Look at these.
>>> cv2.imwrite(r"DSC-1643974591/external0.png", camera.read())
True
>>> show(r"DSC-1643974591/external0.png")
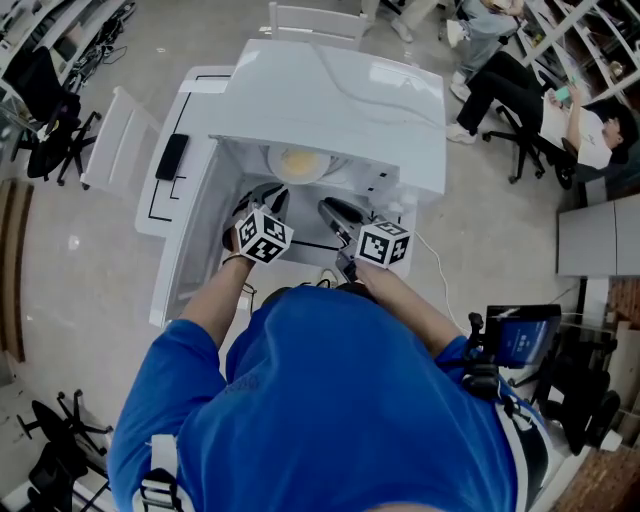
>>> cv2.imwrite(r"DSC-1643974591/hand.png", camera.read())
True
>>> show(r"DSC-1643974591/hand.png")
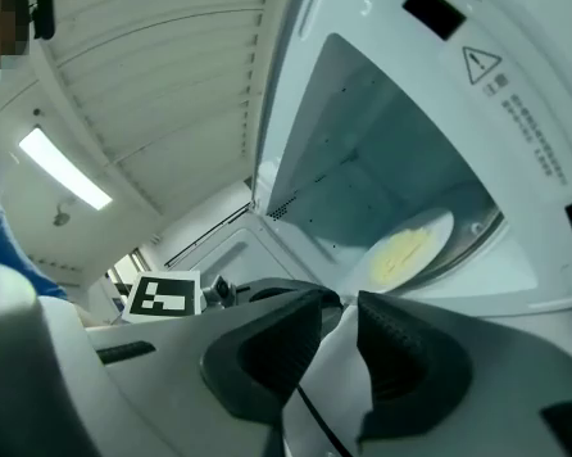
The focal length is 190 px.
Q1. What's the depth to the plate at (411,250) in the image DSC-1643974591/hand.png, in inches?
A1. 7.3 inches

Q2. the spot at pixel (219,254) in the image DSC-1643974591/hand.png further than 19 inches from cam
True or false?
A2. false

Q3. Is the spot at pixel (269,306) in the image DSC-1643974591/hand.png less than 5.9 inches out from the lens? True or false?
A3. true

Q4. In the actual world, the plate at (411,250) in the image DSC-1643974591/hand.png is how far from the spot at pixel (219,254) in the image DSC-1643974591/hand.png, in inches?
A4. 10.6 inches

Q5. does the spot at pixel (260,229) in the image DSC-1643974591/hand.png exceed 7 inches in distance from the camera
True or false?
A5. true

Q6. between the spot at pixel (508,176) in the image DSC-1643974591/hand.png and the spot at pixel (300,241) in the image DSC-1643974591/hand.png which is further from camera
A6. the spot at pixel (300,241) in the image DSC-1643974591/hand.png

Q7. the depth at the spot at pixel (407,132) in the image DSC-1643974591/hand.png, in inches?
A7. 11.0 inches

